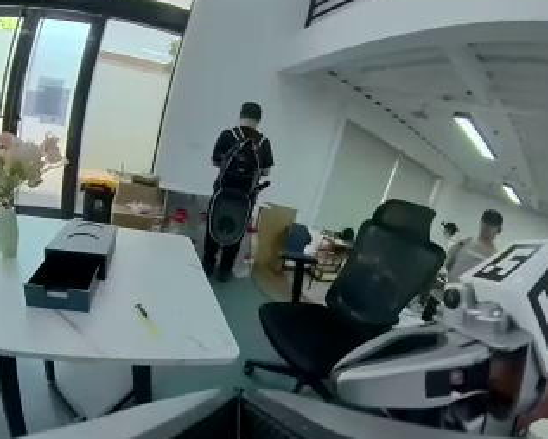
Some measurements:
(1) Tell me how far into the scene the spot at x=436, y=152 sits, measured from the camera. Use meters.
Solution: 5.050 m.
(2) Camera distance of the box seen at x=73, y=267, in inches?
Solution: 19.4 in.
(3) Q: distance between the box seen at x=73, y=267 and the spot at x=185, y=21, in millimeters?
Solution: 3364 mm.
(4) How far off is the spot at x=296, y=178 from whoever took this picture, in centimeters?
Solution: 375.1 cm.
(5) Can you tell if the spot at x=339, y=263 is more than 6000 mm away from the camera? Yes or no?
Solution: No.
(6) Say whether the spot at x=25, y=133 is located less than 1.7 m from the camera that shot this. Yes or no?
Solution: No.
